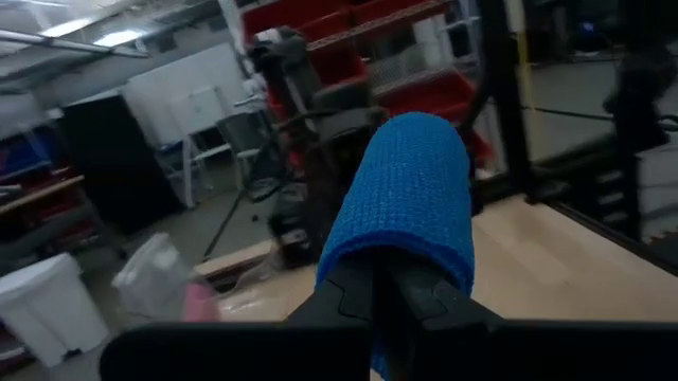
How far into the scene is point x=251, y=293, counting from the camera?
0.63 m.
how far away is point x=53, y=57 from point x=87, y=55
0.36 m.
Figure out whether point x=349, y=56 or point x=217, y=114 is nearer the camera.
Point x=349, y=56.
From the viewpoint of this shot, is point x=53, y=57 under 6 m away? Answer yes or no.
Yes.
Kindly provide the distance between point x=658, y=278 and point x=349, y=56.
1.77 m.
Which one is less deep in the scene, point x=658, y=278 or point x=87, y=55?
Point x=658, y=278.
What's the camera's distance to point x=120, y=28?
4.23 m.
